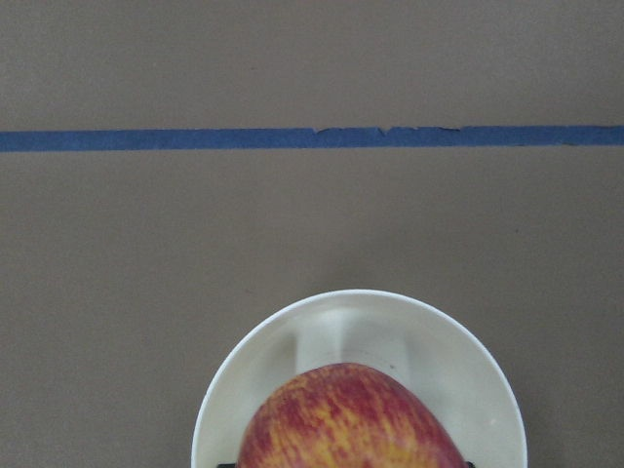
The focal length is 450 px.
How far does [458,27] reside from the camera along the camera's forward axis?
215 millimetres

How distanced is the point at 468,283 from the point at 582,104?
0.101 m

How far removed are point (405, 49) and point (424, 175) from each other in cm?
6.1

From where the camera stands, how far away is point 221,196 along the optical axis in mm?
211

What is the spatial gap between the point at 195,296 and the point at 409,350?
99mm

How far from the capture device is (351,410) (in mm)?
142

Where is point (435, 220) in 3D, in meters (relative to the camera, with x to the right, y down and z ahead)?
(0.057, -0.007, 0.211)

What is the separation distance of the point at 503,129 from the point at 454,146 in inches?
0.97

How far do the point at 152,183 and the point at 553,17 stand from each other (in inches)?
8.12

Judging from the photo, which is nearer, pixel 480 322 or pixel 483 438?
pixel 483 438

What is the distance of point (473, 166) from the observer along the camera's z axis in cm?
21.2

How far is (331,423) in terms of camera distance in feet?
0.456

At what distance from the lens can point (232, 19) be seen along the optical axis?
21.5cm

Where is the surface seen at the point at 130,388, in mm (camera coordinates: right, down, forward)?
(-83, 70, 207)

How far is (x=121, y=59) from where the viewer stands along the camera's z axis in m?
0.214

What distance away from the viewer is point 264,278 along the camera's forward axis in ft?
0.686

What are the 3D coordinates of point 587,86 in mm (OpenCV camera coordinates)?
(131, -71, 214)

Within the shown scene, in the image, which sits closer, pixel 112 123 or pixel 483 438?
pixel 483 438

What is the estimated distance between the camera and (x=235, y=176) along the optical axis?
0.693 feet

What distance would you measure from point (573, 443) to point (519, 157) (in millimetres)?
133

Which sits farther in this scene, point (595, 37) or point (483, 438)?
point (595, 37)
